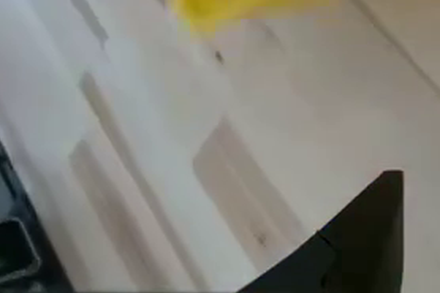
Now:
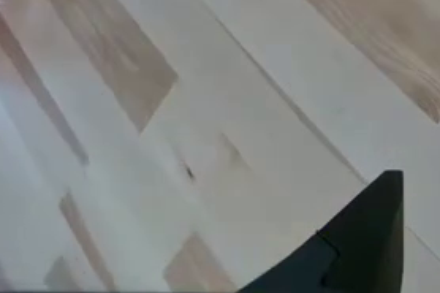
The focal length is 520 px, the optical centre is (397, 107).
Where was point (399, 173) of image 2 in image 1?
on the gripper
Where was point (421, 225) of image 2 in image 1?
out of view
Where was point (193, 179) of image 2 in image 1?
[224, 65]
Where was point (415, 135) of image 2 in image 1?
out of view
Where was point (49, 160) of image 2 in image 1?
[67, 38]
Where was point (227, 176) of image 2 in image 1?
[261, 63]
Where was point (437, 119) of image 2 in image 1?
out of view
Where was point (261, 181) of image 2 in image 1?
[301, 70]
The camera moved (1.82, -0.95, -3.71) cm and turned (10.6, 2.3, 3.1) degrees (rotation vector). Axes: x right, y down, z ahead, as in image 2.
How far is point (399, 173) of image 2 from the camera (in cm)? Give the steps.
Same point in image 1: it moves with the camera, so can't triangulate
Estimated depth ≈ 11.1 cm
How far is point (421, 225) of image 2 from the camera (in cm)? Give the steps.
Same point in image 1: out of view, so can't triangulate
Estimated depth ≈ 23.2 cm
